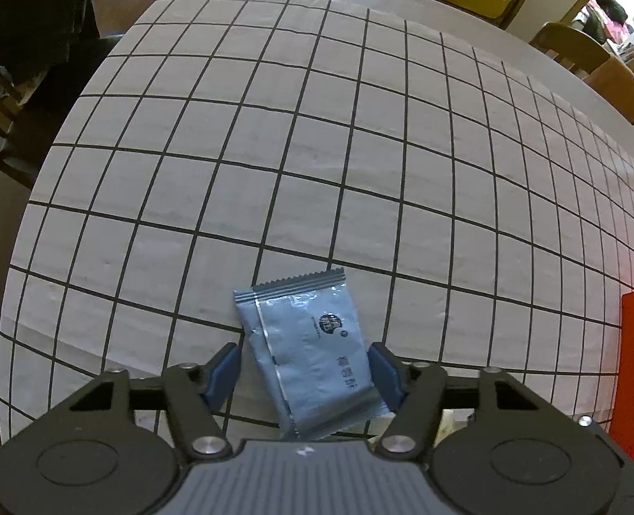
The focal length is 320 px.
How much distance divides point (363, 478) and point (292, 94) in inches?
8.61

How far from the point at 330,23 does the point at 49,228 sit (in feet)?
0.894

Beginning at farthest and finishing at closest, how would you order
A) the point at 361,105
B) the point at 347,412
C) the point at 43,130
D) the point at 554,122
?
the point at 43,130
the point at 554,122
the point at 361,105
the point at 347,412

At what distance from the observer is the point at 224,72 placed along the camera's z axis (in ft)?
0.659

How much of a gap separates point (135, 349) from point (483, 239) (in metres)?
0.226

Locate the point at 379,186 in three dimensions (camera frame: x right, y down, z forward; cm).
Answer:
(3.9, -4.4, 19.5)

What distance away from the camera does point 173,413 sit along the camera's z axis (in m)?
0.068

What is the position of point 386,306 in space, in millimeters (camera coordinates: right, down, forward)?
(39, 27, 178)

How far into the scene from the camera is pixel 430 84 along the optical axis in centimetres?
22.7

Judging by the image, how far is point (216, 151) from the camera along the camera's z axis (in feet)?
0.607

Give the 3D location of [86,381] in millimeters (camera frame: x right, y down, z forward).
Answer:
(-131, 70, 141)

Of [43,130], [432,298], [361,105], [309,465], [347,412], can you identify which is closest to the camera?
[309,465]

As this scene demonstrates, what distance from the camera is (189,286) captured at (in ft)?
0.539

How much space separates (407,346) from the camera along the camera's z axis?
0.174 metres

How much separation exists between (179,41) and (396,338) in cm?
27.5

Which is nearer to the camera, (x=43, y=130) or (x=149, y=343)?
(x=149, y=343)

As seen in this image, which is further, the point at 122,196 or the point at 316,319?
the point at 122,196

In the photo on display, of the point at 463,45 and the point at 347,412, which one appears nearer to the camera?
the point at 347,412

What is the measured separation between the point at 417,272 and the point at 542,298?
111 millimetres

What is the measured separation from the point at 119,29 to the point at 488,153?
6.315 feet

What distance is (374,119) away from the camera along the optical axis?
208mm

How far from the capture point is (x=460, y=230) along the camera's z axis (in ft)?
0.647

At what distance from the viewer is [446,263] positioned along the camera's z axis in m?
0.190
